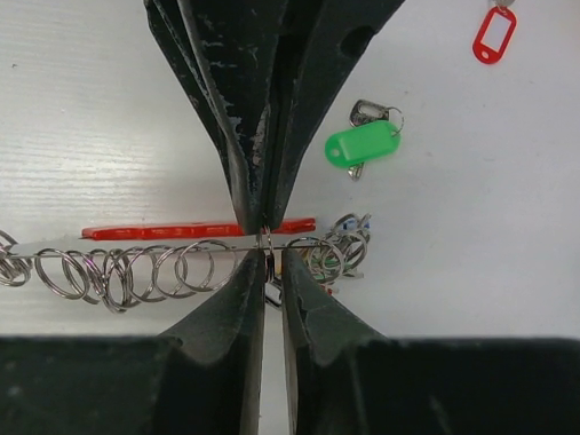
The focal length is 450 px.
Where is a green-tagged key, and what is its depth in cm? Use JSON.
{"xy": [372, 141], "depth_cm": 26.7}
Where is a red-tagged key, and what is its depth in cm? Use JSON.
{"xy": [499, 26], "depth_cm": 31.5}
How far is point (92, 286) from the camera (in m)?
0.223
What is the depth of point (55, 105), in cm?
24.2
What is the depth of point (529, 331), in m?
0.271
